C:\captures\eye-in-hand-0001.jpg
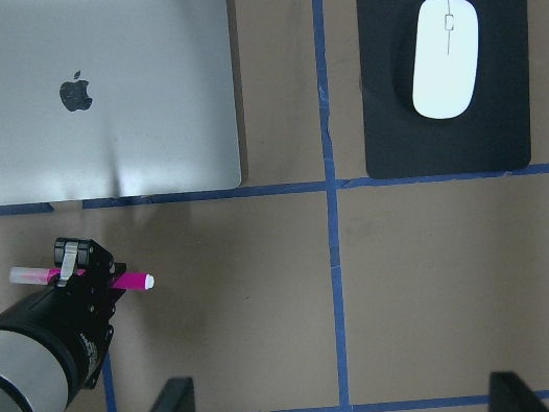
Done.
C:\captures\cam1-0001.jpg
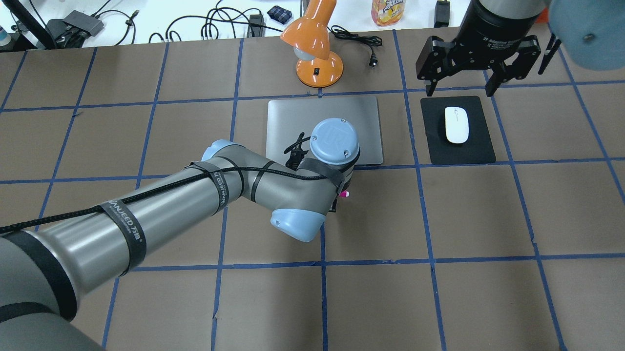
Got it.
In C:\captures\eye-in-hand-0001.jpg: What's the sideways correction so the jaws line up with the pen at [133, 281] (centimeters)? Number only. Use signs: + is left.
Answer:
16.6
